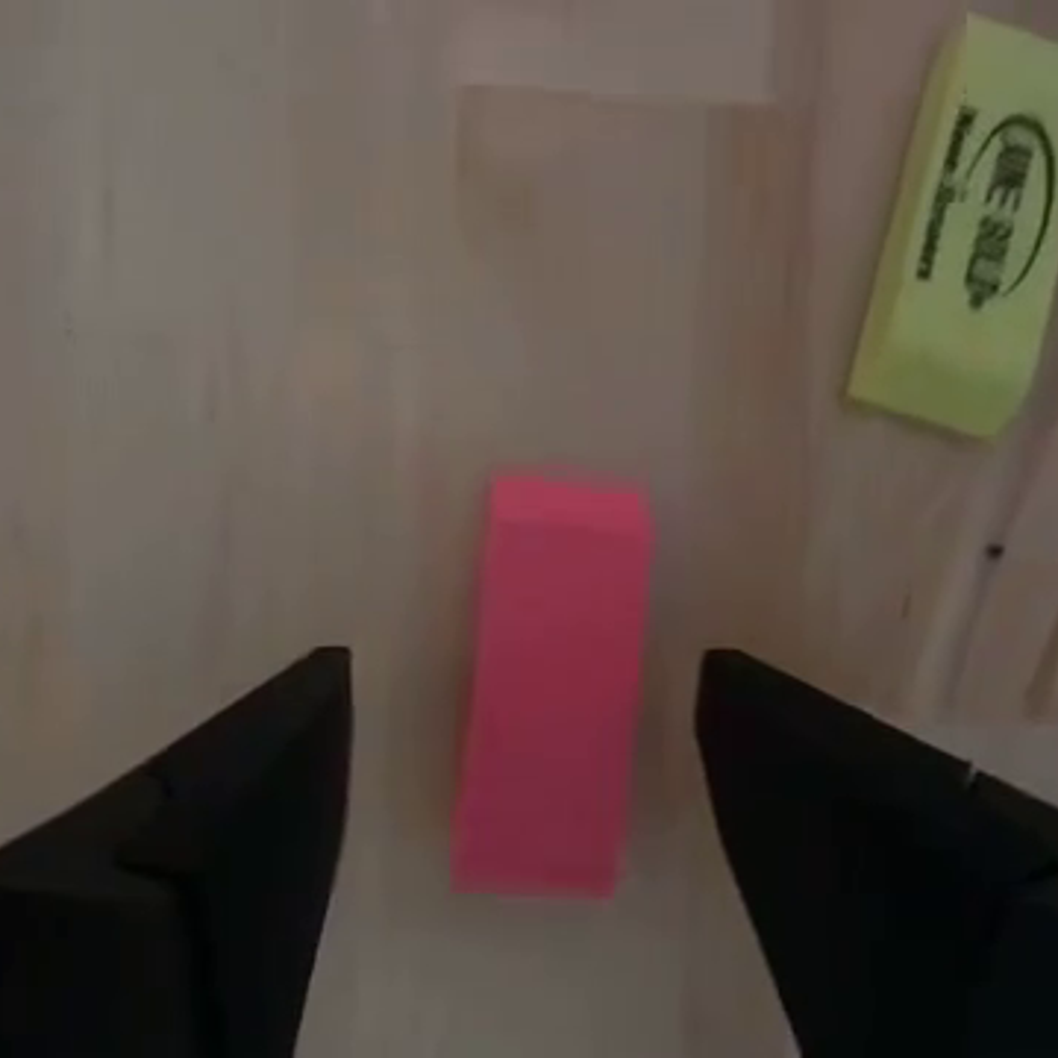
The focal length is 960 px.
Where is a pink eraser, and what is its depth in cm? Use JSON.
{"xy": [556, 683], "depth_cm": 11.1}
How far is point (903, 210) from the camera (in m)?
0.121
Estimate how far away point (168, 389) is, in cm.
11.5
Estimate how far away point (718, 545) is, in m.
0.120
